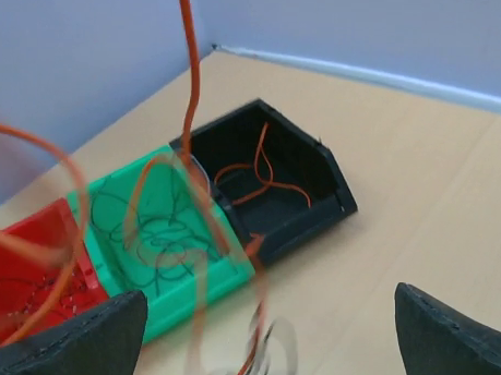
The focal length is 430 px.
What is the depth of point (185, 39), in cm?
79.7
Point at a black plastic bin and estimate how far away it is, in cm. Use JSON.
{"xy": [273, 205], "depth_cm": 49.3}
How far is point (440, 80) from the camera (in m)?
0.59
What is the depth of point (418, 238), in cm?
42.9
